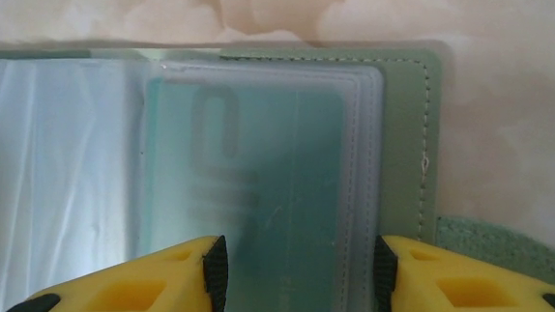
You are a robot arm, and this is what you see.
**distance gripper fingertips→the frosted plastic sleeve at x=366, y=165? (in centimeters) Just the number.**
3

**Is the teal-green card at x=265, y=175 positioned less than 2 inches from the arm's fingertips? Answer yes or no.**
yes

